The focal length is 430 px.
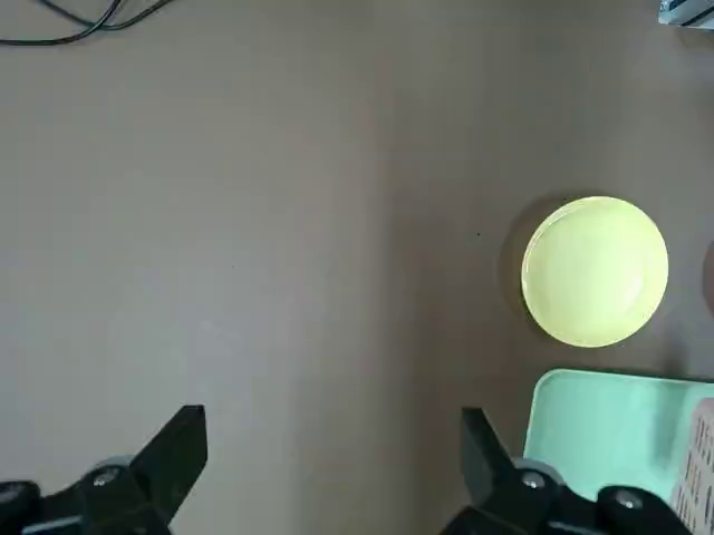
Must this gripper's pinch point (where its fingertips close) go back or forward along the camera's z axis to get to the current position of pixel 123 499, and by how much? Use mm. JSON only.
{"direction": "back", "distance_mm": 68}

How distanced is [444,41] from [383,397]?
1.431ft

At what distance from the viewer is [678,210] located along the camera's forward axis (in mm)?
539

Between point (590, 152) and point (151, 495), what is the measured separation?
1.886ft

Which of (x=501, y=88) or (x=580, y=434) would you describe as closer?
(x=501, y=88)

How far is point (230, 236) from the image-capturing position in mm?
516

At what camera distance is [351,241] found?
1.717 ft

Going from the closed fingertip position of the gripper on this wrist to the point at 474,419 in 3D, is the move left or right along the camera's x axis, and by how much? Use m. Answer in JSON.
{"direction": "right", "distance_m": 0.043}

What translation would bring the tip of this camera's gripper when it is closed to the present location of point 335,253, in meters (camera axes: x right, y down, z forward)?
(-0.020, -0.075, 0.368)

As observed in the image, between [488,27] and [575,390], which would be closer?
[488,27]

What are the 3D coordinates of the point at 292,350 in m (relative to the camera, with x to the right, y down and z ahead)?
(-0.081, 0.095, 0.534)

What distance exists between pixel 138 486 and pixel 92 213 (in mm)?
502

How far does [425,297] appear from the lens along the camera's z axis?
0.535m

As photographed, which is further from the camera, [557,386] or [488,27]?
[557,386]

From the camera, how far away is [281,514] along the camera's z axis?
0.555m

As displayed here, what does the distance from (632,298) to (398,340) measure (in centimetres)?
30.1

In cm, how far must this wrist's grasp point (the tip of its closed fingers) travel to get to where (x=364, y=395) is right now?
40.2

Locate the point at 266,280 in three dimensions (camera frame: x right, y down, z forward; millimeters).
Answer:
(-112, 8, 523)

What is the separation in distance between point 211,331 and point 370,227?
0.231m

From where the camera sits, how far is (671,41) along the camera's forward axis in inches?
20.31

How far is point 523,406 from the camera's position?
1.823ft

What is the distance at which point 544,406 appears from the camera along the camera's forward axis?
0.554 meters

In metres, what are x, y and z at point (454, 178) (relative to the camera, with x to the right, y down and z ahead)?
(0.115, -0.114, 0.522)

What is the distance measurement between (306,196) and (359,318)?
0.161 meters

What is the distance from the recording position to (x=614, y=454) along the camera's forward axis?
56.5 cm
